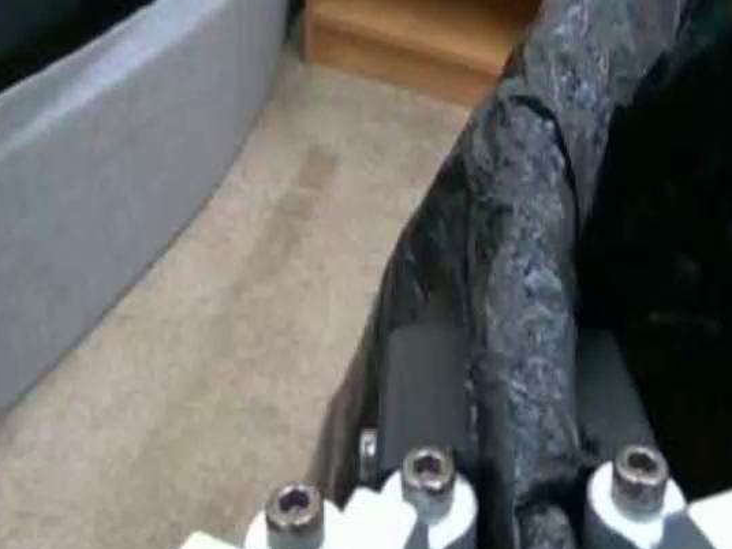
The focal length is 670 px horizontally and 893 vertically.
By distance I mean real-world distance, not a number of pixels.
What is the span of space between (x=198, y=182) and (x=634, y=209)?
67.5 cm

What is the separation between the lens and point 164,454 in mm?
590

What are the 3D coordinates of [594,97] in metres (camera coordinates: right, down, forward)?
(0.042, -0.024, 0.121)

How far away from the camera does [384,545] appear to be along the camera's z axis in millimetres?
78

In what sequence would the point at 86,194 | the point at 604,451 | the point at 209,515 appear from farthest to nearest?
1. the point at 86,194
2. the point at 209,515
3. the point at 604,451

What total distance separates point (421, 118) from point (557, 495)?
978 millimetres

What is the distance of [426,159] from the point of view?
962 mm

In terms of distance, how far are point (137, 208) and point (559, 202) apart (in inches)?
25.43

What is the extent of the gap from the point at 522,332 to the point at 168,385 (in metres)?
0.585

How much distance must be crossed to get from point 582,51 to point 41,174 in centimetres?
55.0

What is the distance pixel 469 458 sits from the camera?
9.4 centimetres

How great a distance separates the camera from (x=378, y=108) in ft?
3.430

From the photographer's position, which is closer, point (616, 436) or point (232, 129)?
point (616, 436)

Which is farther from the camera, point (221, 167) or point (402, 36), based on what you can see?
point (402, 36)

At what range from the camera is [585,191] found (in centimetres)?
11.7

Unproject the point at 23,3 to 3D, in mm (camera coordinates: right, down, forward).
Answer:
(-274, -164, 574)

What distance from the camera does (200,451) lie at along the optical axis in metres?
0.595

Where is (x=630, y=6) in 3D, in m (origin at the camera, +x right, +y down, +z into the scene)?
(0.053, -0.040, 0.130)

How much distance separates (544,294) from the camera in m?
0.102

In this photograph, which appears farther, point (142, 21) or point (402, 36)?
point (402, 36)

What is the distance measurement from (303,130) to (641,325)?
80.3 cm

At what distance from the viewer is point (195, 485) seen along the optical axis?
57.1 cm

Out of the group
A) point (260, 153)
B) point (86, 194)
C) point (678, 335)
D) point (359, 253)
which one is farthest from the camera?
point (260, 153)
